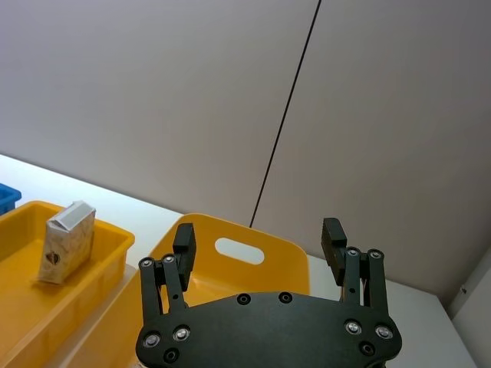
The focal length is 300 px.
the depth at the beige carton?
395 millimetres
